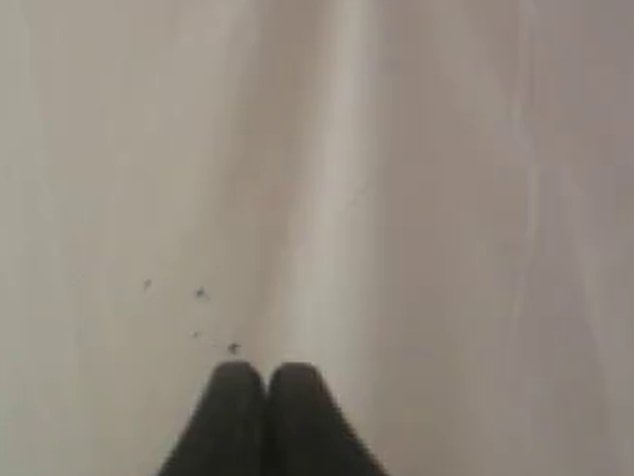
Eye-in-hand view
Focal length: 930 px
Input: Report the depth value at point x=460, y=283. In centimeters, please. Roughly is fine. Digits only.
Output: 84
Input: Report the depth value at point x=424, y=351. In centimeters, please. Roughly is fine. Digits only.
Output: 85
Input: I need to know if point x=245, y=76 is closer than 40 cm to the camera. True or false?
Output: false
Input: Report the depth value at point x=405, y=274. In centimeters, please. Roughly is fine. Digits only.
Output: 85
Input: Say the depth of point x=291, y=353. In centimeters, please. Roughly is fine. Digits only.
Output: 89
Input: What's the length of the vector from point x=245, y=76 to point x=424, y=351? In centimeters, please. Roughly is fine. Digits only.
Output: 30
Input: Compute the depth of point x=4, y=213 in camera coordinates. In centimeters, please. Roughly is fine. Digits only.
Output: 99
